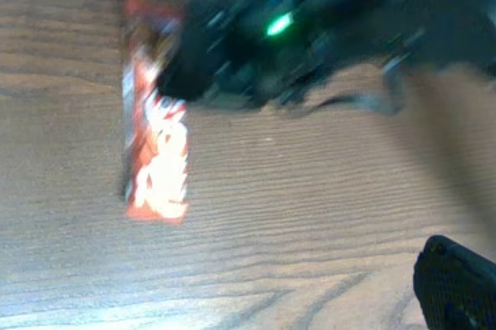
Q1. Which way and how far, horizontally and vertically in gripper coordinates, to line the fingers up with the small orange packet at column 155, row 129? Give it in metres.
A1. left by 0.037 / down by 0.108

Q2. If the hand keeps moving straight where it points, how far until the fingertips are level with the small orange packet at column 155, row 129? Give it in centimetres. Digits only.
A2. 24.9

